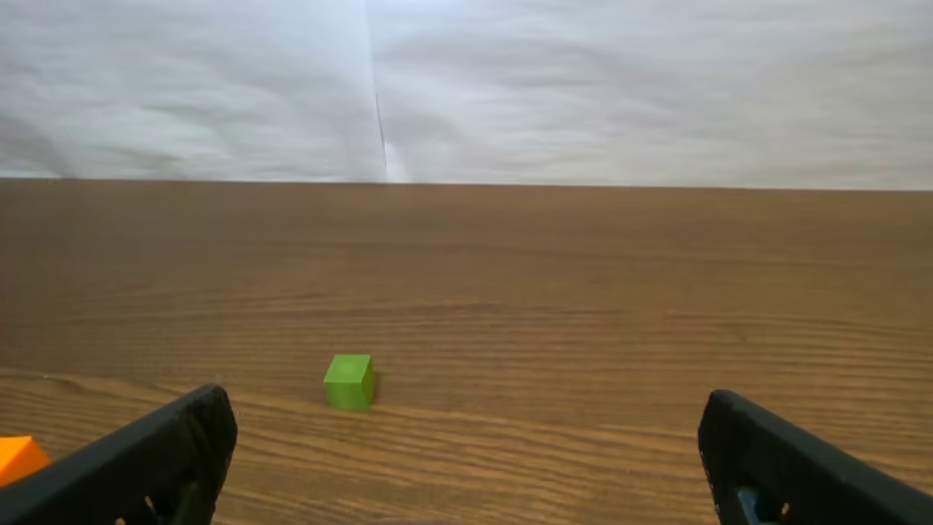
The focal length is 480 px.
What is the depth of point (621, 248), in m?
0.494
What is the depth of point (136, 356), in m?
0.387
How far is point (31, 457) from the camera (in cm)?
23.1
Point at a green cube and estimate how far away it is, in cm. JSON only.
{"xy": [347, 379], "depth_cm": 32.1}
